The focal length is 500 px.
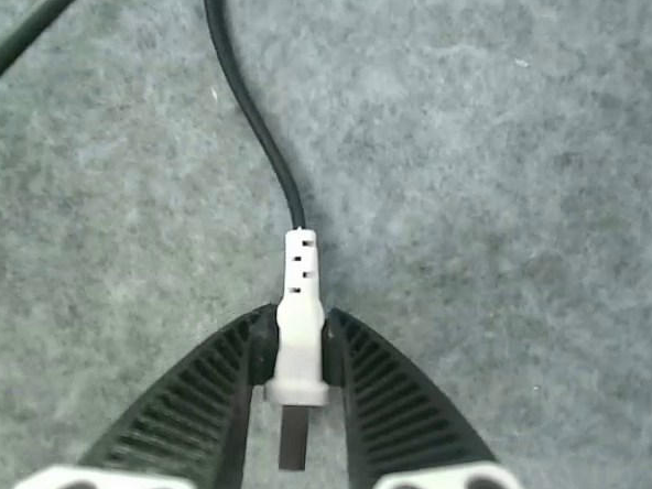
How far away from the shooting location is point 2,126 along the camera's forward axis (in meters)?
0.13

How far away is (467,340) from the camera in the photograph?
12.9 centimetres

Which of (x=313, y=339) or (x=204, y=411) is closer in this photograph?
(x=204, y=411)

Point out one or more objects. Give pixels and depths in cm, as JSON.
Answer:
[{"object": "two-prong plug", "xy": [299, 268], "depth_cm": 12.4}]

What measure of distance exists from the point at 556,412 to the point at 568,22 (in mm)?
100

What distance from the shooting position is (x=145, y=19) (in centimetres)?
13.1

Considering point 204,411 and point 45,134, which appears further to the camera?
point 45,134

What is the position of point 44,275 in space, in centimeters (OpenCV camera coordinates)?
(-7.4, 0.8, 13.3)

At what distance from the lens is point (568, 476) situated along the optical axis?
0.13 m

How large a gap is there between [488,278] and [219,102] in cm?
8.3

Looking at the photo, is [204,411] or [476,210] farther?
[476,210]

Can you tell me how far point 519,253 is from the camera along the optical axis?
128 mm

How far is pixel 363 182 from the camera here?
12.9cm

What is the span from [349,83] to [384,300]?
57mm

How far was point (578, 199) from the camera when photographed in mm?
127

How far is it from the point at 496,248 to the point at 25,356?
0.13 m

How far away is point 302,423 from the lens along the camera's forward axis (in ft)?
0.38

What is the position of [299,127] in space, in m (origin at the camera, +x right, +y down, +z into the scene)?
(-0.007, -0.031, 0.129)
